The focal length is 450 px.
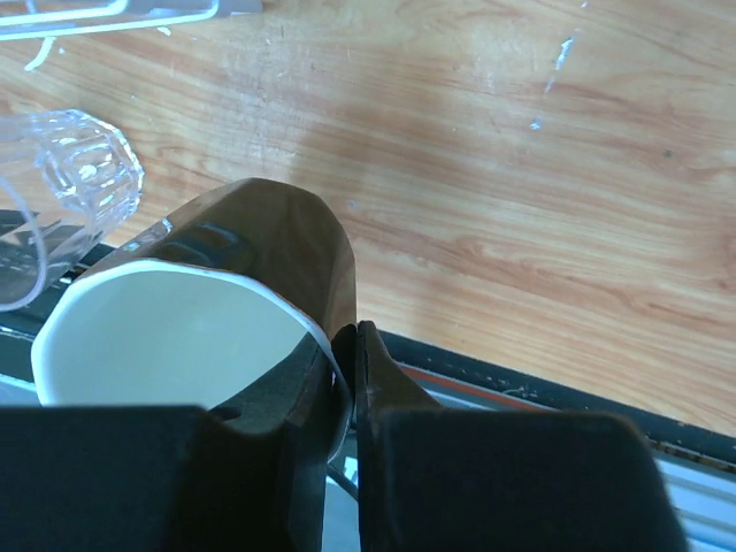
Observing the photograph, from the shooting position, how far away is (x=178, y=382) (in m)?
0.145

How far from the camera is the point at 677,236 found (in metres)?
0.234

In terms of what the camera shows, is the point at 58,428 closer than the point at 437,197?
Yes

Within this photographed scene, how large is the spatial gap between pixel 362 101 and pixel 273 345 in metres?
0.134

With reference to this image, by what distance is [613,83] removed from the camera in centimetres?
20.3

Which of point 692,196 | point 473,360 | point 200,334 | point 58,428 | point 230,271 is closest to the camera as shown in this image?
point 58,428

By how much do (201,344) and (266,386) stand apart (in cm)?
7.2

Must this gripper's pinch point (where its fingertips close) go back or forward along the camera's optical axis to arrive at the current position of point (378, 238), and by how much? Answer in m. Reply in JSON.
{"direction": "forward", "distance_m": 0.111}

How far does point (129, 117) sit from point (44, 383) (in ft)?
0.596

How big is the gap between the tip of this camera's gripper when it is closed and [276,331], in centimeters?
2.5

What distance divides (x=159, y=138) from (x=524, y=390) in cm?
27.8

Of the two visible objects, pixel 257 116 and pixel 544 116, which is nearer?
pixel 544 116

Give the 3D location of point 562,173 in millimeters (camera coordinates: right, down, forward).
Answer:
(101, -51, 226)

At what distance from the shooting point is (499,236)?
0.248 m

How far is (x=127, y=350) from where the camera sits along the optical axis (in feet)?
0.430

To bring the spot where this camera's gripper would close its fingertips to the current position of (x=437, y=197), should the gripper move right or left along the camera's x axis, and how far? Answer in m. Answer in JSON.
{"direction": "right", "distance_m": 0.046}

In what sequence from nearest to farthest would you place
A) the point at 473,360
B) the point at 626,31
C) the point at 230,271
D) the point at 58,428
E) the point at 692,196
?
the point at 58,428 → the point at 230,271 → the point at 626,31 → the point at 692,196 → the point at 473,360

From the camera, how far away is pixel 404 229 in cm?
25.5

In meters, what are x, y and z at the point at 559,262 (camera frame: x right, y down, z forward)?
(0.110, -0.006, 0.251)

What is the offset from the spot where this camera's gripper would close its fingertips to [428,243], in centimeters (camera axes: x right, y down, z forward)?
(4.3, -3.7, 10.8)

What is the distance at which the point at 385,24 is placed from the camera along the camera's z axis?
0.206 m

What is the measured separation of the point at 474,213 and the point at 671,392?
179mm

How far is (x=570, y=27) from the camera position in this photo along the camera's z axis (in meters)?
0.195

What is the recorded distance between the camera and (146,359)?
138mm

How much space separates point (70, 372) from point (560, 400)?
0.287 metres

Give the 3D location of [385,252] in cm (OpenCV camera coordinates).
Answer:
(1.2, -1.2, 26.4)

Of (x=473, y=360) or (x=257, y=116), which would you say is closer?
(x=257, y=116)
